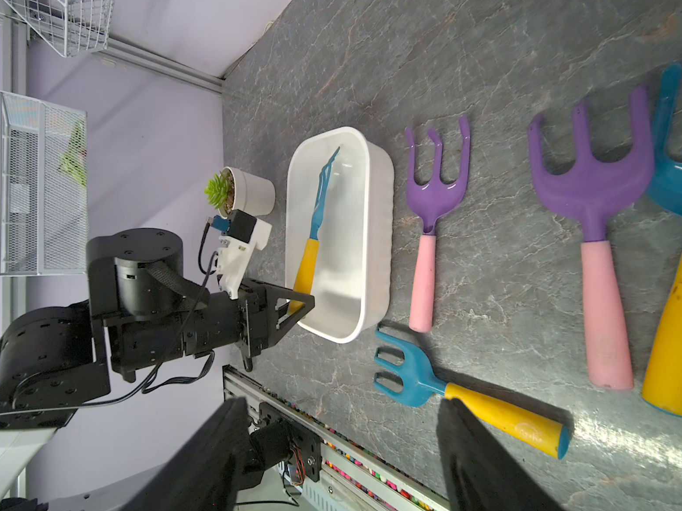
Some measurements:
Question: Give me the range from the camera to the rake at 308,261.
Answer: 394 mm

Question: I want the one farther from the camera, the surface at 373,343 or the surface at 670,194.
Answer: The surface at 373,343

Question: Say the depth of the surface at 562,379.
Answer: 257 mm

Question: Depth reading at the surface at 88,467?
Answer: 608 mm

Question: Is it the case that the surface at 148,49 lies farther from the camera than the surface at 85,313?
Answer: Yes

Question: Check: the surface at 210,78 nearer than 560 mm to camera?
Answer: No

